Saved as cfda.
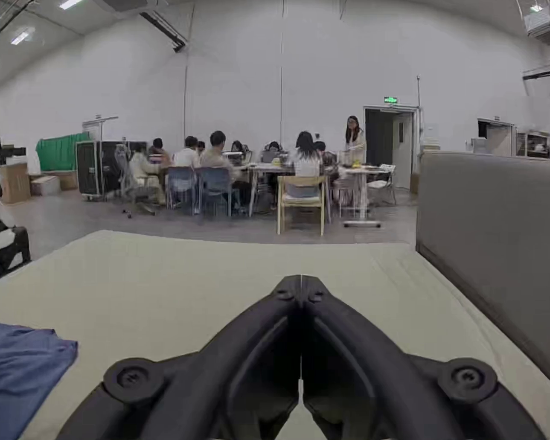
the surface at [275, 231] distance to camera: 3.09 metres
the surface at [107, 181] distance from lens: 4.60 metres
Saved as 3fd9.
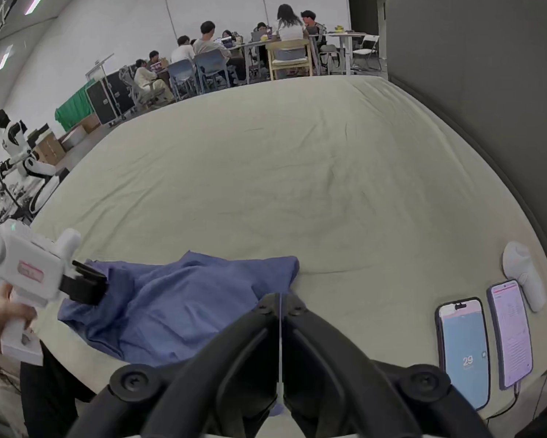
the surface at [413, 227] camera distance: 0.29 metres
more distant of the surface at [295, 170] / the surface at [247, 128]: the surface at [247, 128]
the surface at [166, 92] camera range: 3.23 metres
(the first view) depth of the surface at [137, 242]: 1.33 metres
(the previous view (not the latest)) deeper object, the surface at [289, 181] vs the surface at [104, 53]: the surface at [104, 53]
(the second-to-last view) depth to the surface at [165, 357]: 0.55 metres
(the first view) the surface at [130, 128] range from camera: 5.96 metres
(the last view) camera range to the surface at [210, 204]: 0.41 metres
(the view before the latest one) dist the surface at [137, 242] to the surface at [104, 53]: 8.18 metres
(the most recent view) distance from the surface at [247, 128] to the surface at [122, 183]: 0.45 metres
